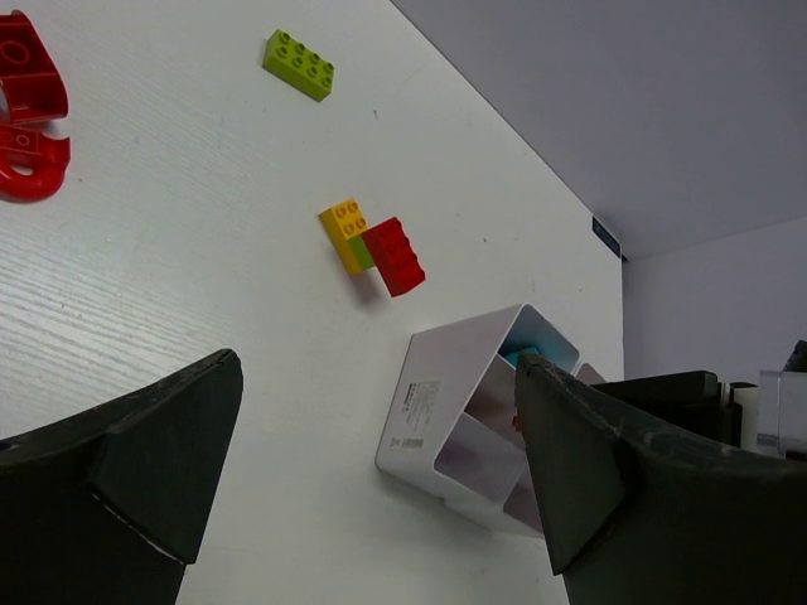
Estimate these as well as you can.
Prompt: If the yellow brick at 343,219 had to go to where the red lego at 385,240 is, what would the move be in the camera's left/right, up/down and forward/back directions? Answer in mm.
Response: right 38 mm, down 21 mm, back 23 mm

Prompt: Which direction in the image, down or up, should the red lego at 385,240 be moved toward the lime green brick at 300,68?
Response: up

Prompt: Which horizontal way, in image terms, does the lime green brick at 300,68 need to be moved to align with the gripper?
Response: right

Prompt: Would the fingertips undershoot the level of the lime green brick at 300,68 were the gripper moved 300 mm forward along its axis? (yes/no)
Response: yes

